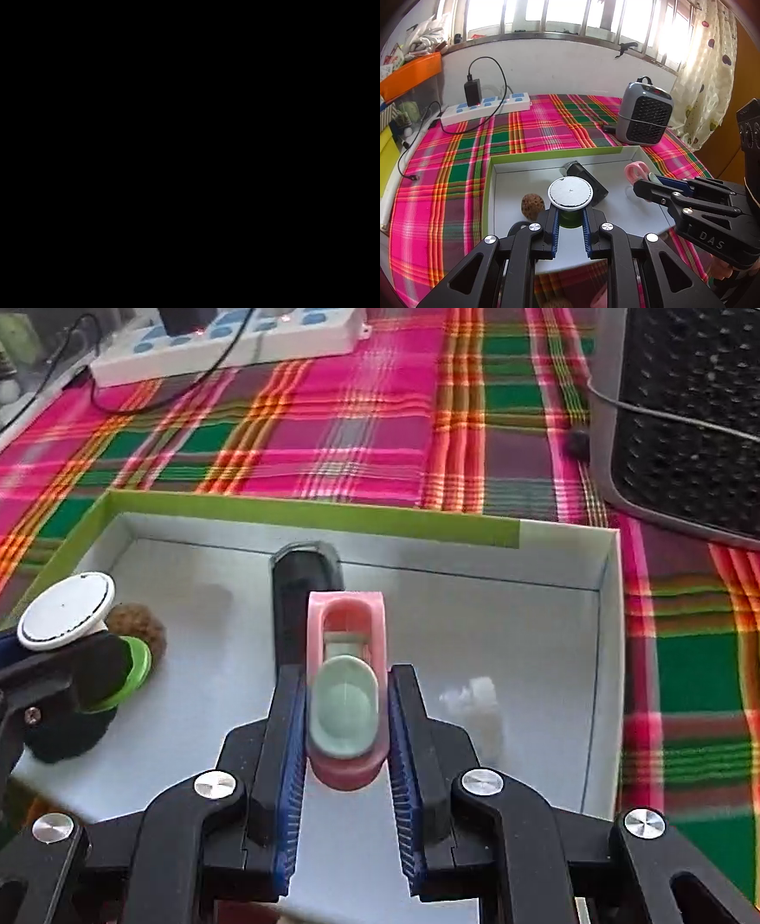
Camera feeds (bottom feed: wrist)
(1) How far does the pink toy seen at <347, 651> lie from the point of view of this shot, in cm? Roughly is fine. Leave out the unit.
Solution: 13
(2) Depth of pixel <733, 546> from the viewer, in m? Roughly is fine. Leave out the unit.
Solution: 0.21
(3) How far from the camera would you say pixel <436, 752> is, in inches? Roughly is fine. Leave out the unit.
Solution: 4
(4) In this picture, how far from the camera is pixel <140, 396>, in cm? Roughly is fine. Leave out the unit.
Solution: 39
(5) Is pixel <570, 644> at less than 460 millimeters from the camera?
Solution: Yes.
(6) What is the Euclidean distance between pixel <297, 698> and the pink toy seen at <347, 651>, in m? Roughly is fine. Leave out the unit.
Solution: 0.02
